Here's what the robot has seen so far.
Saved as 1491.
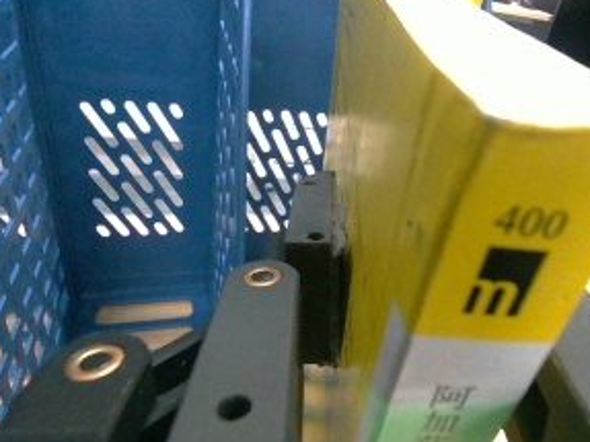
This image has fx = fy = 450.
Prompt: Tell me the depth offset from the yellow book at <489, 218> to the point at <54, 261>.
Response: Estimated 8.3 inches.

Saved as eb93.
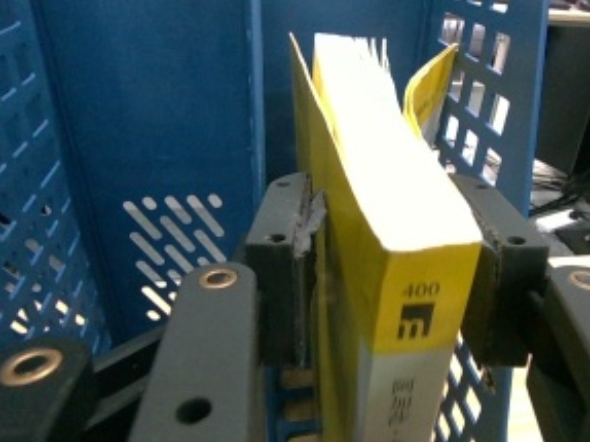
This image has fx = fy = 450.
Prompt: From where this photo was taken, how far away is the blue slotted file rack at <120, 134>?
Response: Approximately 8.5 inches.

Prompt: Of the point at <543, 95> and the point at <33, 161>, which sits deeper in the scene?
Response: The point at <543, 95>, by depth.

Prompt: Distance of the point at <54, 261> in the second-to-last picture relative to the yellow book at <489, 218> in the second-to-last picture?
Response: It comes to 10.1 inches.

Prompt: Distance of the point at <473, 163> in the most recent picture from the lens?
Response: Estimated at 6.4 inches.

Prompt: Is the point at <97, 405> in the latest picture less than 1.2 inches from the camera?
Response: no

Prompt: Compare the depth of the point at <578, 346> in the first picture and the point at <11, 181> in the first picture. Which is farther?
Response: The point at <11, 181> in the first picture is the farther one.

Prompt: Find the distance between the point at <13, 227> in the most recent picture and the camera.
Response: 6.3 inches, roughly.

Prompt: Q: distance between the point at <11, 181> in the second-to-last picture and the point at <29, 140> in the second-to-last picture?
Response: It comes to 1.2 inches.

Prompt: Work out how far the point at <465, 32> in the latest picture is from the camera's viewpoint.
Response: 6.5 inches or so.

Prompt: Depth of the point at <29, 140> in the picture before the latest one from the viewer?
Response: It's roughly 8.3 inches from the lens.

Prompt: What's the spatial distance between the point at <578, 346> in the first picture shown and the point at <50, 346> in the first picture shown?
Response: My estimate is 10.0 inches.

